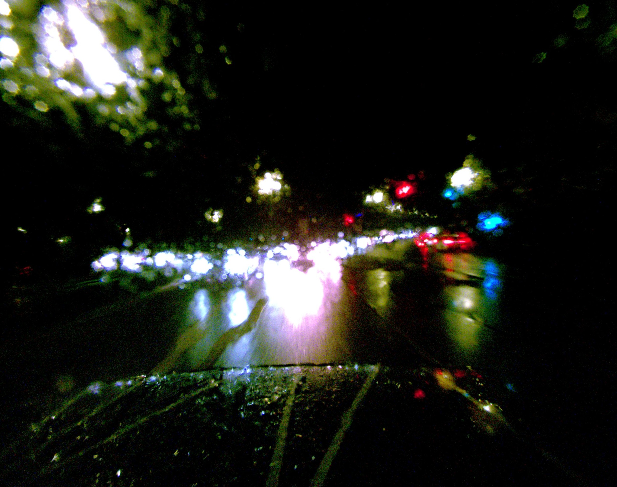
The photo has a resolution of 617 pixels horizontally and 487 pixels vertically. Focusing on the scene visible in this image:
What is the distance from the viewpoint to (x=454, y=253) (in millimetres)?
21390

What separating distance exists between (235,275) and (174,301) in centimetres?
236

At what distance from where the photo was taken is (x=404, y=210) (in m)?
12.2

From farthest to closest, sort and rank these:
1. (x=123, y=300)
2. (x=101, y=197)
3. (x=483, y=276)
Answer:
(x=483, y=276) > (x=101, y=197) > (x=123, y=300)

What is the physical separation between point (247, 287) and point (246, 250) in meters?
2.57

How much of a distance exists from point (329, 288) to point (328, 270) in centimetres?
442

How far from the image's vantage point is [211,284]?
8743 millimetres

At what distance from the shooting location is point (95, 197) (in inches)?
321

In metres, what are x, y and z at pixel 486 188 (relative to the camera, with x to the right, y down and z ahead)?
(15.33, -4.74, 21.19)

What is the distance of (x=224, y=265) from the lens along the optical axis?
8.94 metres

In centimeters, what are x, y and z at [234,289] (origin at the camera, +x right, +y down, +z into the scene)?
(-276, 170, 880)

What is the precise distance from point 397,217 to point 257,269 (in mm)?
7699

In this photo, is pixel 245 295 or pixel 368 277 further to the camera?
pixel 368 277

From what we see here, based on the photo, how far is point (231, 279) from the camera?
8936 mm

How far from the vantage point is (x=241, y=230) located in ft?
210

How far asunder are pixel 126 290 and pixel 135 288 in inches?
12.2

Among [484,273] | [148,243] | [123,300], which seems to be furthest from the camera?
[148,243]

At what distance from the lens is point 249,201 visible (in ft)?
249

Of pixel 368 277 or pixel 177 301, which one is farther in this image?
pixel 368 277

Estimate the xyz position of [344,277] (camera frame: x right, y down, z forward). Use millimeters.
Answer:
(1630, 1532, 10901)

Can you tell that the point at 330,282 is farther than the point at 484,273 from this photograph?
No

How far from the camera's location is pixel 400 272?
1193cm

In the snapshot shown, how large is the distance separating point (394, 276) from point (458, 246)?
45.6ft
